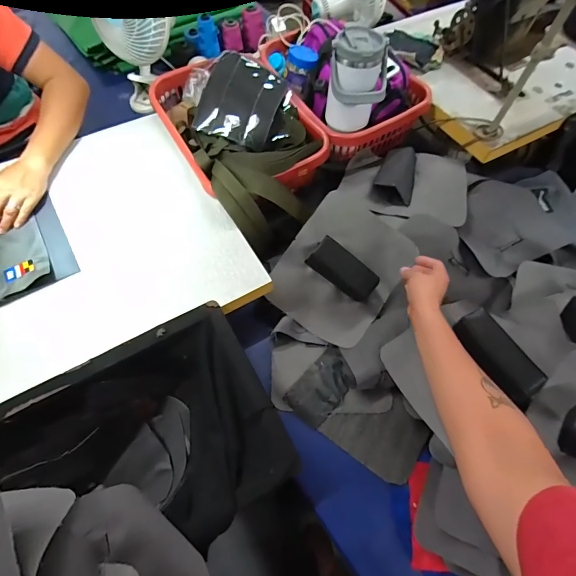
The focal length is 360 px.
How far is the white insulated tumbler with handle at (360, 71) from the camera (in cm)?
74.5
